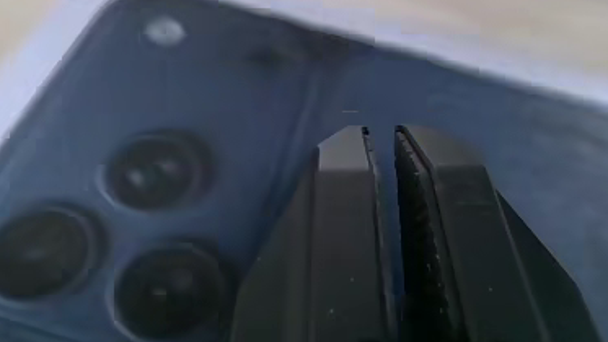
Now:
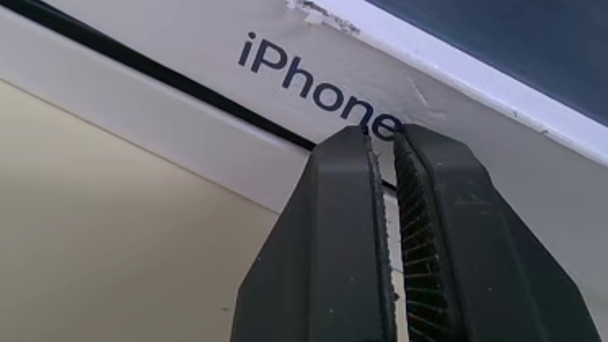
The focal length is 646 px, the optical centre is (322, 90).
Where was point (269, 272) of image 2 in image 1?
on the gripper
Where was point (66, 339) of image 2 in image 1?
out of view
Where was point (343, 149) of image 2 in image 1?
on the gripper
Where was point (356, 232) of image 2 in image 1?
on the gripper
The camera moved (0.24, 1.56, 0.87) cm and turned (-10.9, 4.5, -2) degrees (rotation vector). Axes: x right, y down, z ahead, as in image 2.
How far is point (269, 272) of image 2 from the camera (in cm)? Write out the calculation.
In image 1: it moves with the camera, so can't triangulate
Depth by eye ≈ 6.7 cm
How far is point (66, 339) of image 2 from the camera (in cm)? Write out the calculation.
In image 1: out of view, so can't triangulate
Depth by eye ≈ 10.2 cm
